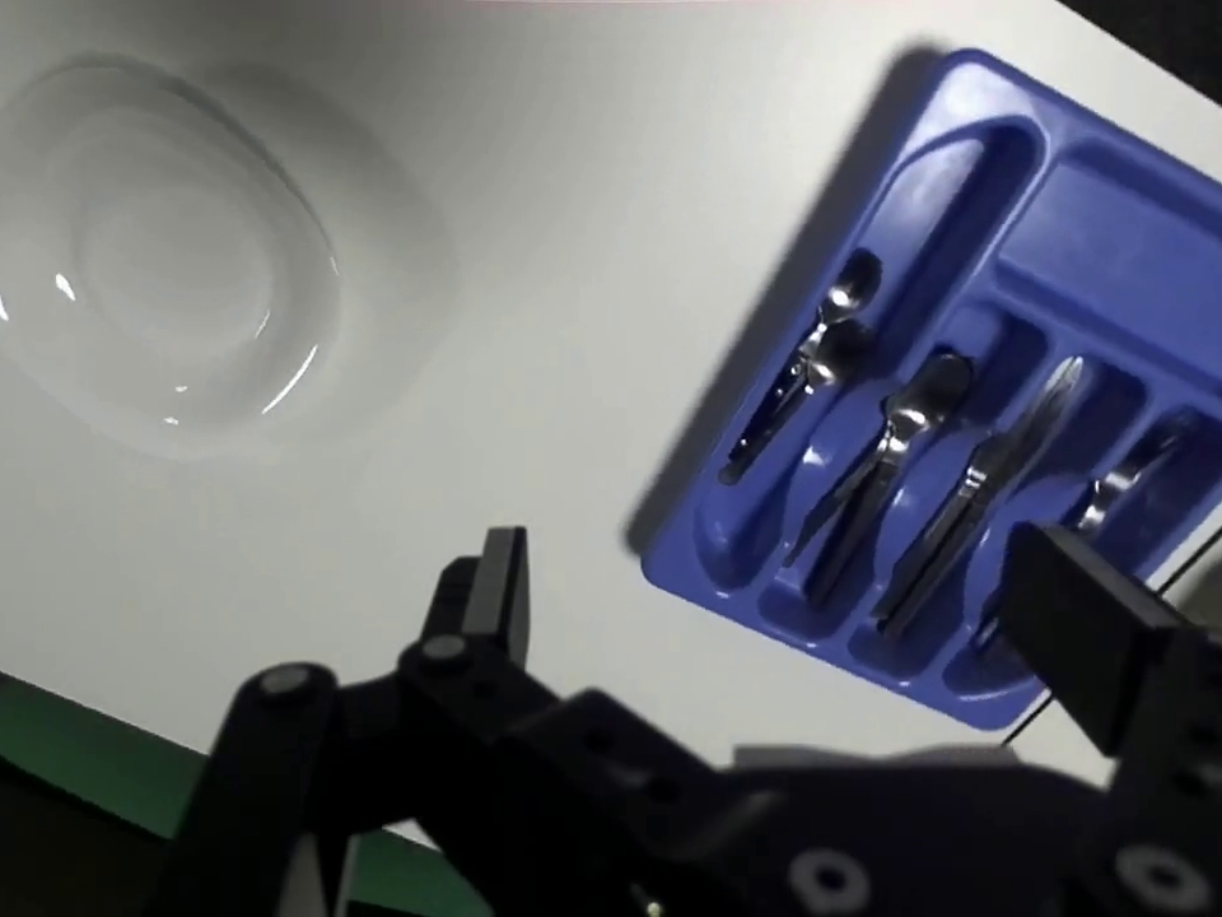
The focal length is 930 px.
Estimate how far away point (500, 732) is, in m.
0.10
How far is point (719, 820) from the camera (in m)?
0.08
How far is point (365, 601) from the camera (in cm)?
64.4
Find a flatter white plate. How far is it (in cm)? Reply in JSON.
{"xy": [150, 282], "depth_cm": 54.7}
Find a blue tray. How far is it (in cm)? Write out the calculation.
Position in the image: (1060, 246)
Edges: (869, 679), (1180, 164)
Size in the image = √((1180 - 869)² + (679 - 164)²) = 602 px
Real size ≈ 33.2 cm
Distance = focal length × real size / size in the image = 930 × 33.2 / 602 = 51.3 cm
